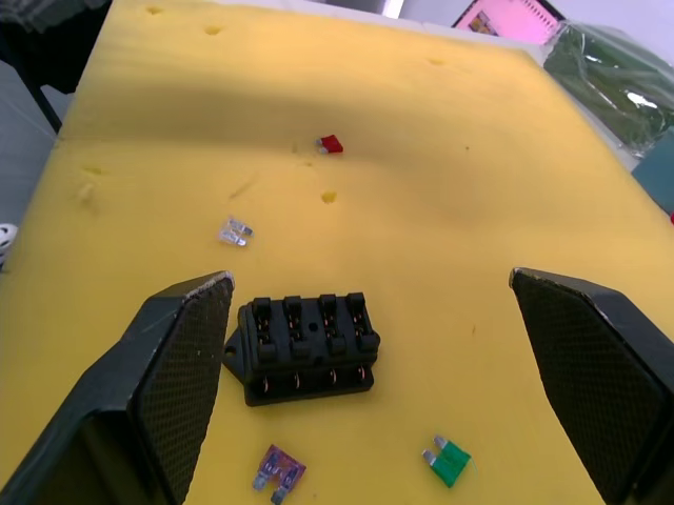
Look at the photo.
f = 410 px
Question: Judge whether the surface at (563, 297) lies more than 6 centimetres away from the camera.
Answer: Yes.

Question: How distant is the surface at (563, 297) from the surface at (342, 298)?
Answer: 14.1 centimetres.

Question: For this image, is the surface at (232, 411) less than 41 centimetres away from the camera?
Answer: Yes.

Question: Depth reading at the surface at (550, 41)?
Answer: 63.0 centimetres.

